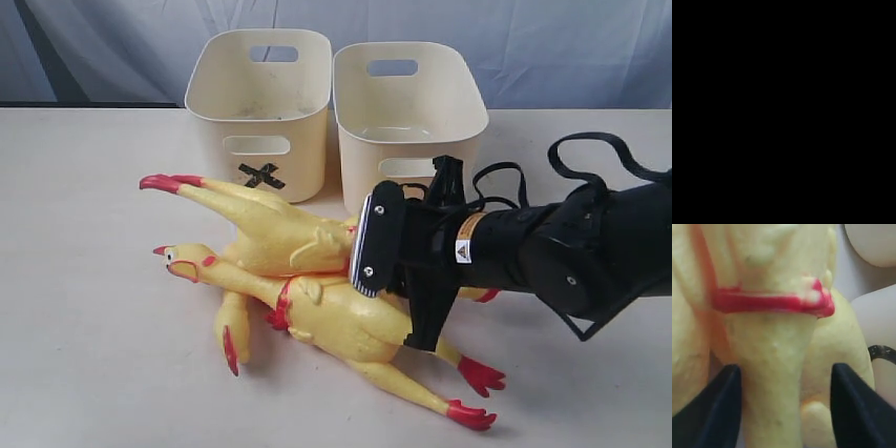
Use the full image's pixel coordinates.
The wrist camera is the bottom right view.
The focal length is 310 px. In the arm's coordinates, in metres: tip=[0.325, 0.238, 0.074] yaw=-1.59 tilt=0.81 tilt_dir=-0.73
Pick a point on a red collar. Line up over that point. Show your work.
Red collar: pixel (772, 300)
Spot straight below the gripper: (790, 390)
Error right in the picture ≈ -0.020 m
Error up in the picture ≈ 0.031 m
Picture right, in the arm's axes = (cos(yaw), sin(yaw)) = (cos(-1.59), sin(-1.59)) = (-0.019, -1.000)
Picture up, in the arm's axes = (-sin(yaw), cos(yaw)) = (1.000, -0.019)
Move = error right * picture right + error up * picture up = -0.020 * (-0.019, -1.000) + 0.031 * (1.000, -0.019) = (0.031, 0.019) m
Goal = tip + move = (0.325, 0.238) + (0.031, 0.019) = (0.356, 0.257) m
Length of the move = sqrt(0.031^2 + 0.019^2) = 0.036 m
Already lined up (within 0.02 m)? 0.036 >= 0.02, so no
